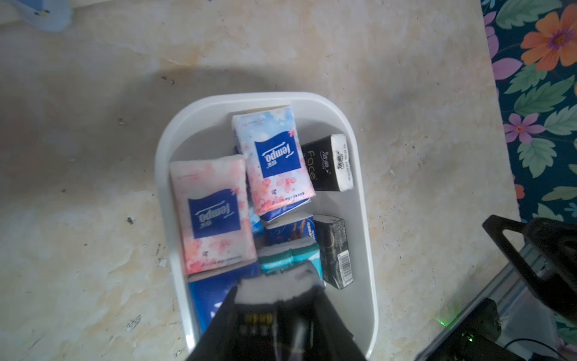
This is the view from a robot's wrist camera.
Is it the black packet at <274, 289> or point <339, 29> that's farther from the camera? Point <339, 29>
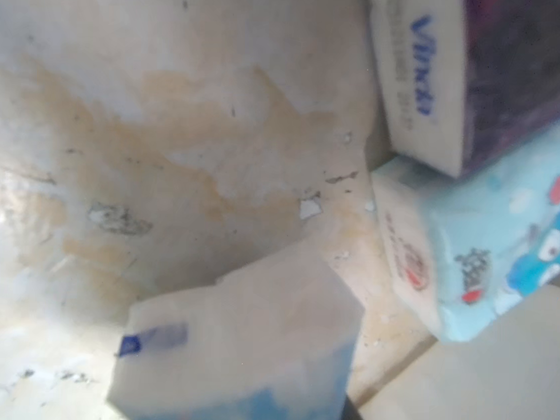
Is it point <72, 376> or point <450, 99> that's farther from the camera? Point <72, 376>
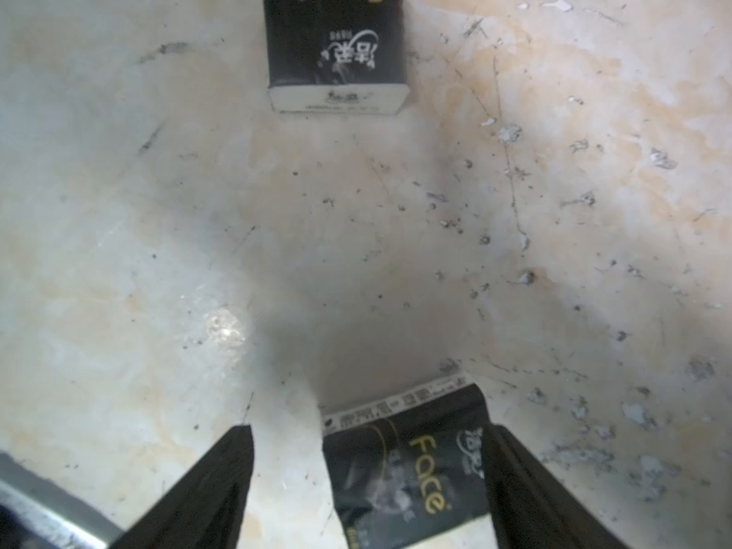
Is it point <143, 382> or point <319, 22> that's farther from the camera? Point <143, 382>
